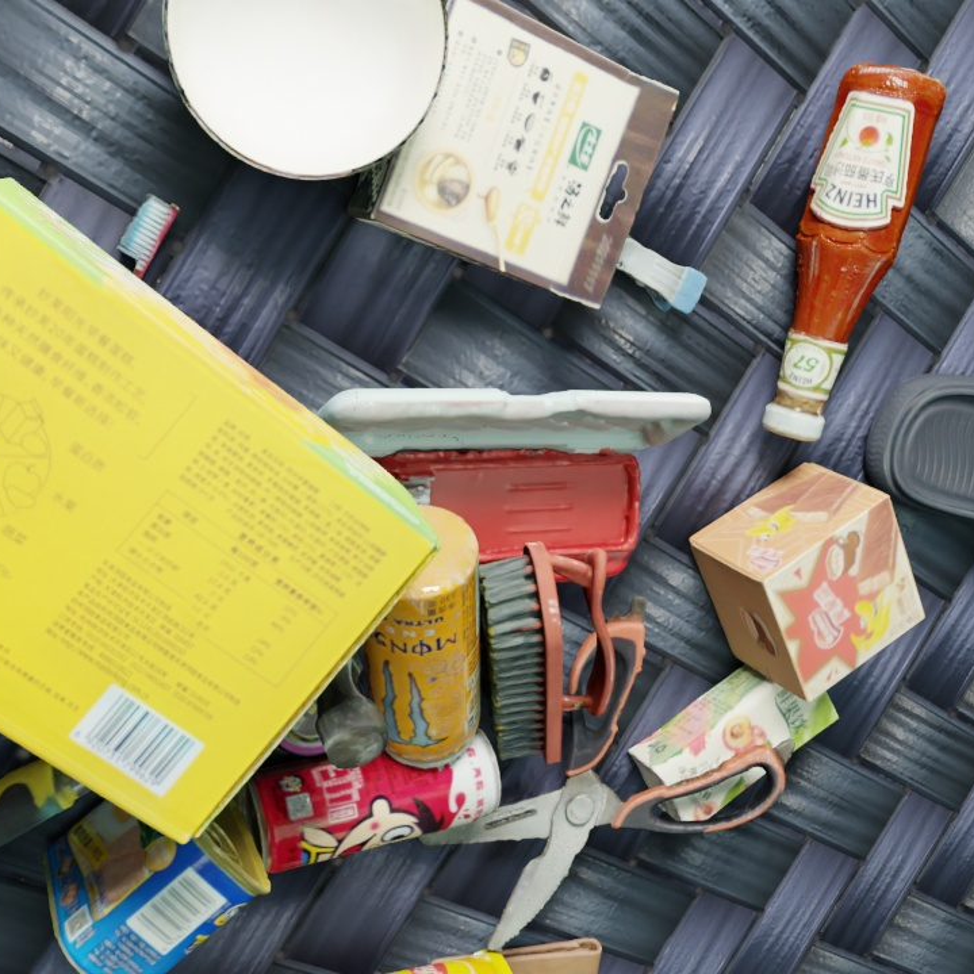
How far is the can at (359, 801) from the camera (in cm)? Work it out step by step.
Edge pixels: (256, 826), (498, 767)
True size ≈ 13.3 cm
Size in pixels = sqrt((498 - 256)^2 + (826 - 767)^2) = 249 px
Focal length ≈ 1240 px
Distance from the camera = focal length * true size / size in pixels = 1240 * 13.3 / 249 = 66.2 cm
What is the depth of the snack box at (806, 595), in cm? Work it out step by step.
Edge pixels: (724, 633), (897, 521)
True size ≈ 12.3 cm
Size in pixels = sqrt((897 - 724)^2 + (633 - 521)^2) = 206 px
Distance from the camera = focal length * true size / size in pixels = 1240 * 12.3 / 206 = 74.0 cm
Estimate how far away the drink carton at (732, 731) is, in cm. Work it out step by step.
Edge pixels: (668, 814), (827, 695)
True size ≈ 12.3 cm
Size in pixels = sqrt((827 - 668)^2 + (814 - 695)^2) = 199 px
Distance from the camera = focal length * true size / size in pixels = 1240 * 12.3 / 199 = 76.6 cm
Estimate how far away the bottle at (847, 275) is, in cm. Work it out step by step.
Edge pixels: (900, 67), (785, 438)
True size ≈ 21.8 cm
Size in pixels = sqrt((900 - 785)^2 + (438 - 67)^2) = 388 px
Distance from the camera = focal length * true size / size in pixels = 1240 * 21.8 / 388 = 69.7 cm
